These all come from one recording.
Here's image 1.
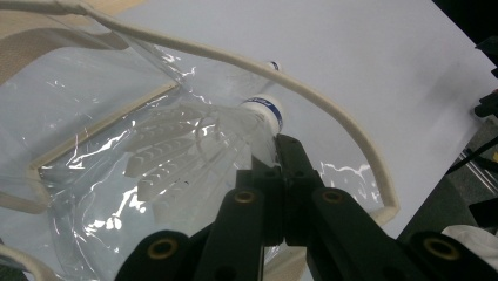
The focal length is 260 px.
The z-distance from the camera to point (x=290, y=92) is 388 mm.
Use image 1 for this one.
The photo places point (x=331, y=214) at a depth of 63 mm.
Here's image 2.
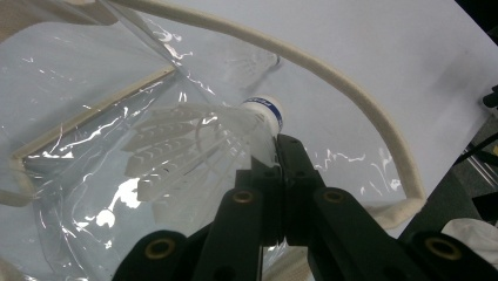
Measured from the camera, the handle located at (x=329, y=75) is 123 mm away.
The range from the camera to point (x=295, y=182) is 80 mm.
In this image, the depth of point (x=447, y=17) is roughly 494 mm.
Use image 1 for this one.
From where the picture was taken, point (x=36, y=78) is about 303 mm away.
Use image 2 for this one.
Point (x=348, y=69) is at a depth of 400 mm.
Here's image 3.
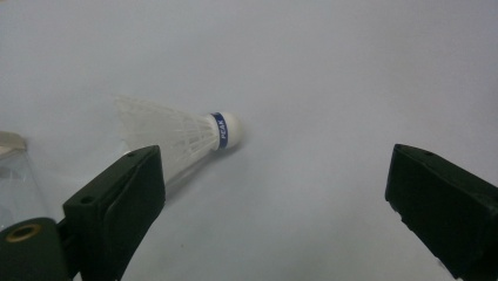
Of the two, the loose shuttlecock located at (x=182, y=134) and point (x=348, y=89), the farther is point (x=348, y=89).
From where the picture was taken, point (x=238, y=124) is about 174 mm away.
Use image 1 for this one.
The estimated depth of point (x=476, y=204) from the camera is 649 mm.
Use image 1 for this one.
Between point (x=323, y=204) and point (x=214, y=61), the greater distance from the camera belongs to point (x=214, y=61).
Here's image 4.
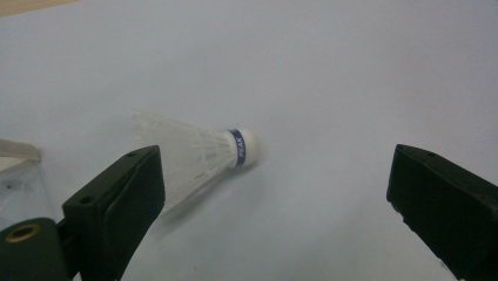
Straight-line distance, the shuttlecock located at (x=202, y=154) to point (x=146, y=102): 74 mm.
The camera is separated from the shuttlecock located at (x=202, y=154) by 152 mm.
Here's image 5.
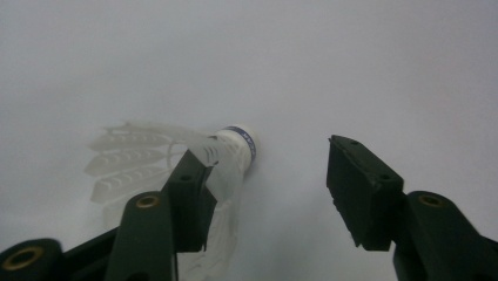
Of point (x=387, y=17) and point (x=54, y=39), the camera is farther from point (x=387, y=17).
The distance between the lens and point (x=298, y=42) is 206 mm.
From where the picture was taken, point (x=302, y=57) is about 200 mm away.
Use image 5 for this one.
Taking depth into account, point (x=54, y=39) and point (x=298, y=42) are 171 mm apart.
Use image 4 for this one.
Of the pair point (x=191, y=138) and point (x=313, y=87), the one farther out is point (x=313, y=87).
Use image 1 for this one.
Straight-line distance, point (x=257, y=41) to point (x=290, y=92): 98 mm.
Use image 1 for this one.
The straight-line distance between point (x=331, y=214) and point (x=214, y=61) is 342 mm.
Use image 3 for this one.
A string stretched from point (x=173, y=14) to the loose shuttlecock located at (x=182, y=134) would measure 139 mm.
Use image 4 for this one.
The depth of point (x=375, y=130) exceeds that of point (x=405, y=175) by 133 mm.
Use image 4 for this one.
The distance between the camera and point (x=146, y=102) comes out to 192 mm.
